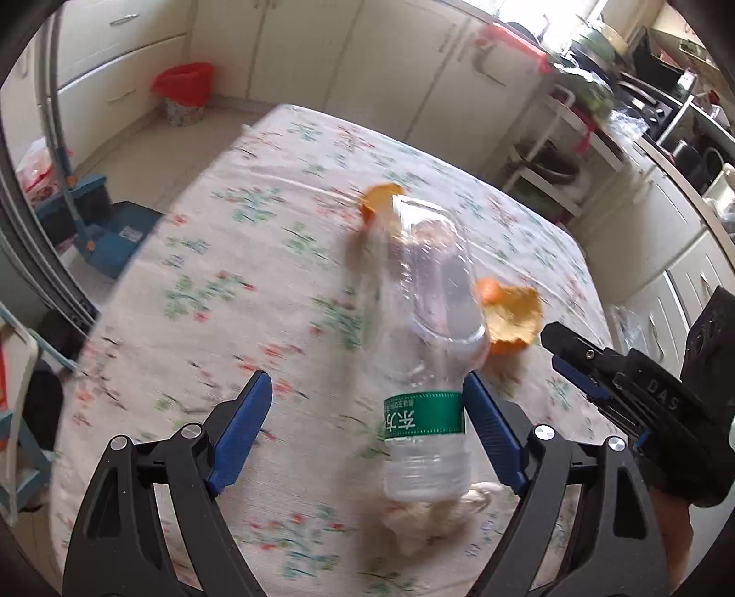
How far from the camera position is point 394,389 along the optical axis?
11.2 centimetres

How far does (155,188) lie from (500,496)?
40.44 inches

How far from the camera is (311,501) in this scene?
0.11 metres

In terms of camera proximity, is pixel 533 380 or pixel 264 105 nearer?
pixel 533 380

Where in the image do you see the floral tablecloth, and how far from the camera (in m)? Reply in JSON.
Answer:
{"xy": [221, 294], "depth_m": 0.146}

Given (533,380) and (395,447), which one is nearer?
(395,447)

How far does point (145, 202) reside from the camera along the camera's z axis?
24.52 inches

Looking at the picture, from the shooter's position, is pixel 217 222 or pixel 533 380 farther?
pixel 533 380

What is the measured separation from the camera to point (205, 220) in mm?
165

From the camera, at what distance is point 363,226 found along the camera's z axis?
0.21 m

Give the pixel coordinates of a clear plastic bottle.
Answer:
(426, 348)

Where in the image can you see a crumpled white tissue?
[432, 515]

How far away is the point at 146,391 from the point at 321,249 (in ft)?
0.46

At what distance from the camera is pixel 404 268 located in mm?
131

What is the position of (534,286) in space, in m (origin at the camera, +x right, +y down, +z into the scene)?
(0.175, -0.012, 0.255)

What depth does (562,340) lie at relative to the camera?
0.14 meters

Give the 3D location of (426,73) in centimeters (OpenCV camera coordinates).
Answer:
(22.9, -84.2, 78.9)

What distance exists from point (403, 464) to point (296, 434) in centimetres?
5.6

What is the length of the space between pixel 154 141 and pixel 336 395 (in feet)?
4.05

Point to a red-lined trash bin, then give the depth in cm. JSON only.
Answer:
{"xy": [183, 92], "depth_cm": 70.6}

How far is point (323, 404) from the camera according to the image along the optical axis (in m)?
0.14
